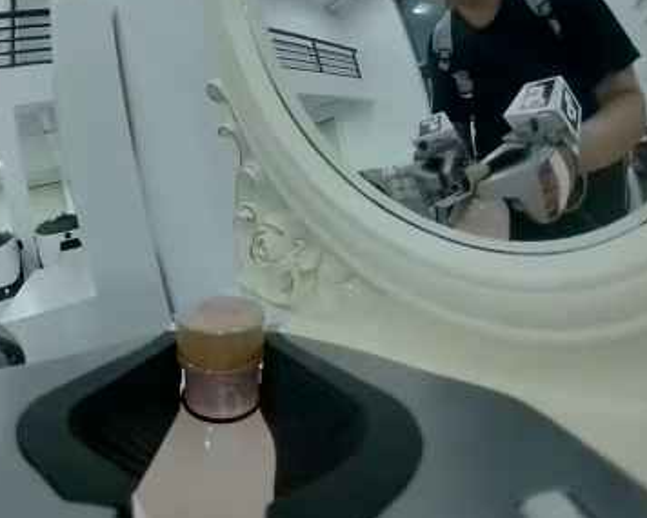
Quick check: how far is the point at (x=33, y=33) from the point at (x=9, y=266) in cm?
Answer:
Best guess: 276.8 cm.
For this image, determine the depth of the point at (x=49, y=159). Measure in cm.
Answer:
Looks like 222.8 cm.
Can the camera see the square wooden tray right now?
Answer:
No
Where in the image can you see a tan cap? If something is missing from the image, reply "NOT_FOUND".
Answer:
(x=220, y=337)
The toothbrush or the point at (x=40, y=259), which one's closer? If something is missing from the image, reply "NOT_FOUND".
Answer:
NOT_FOUND
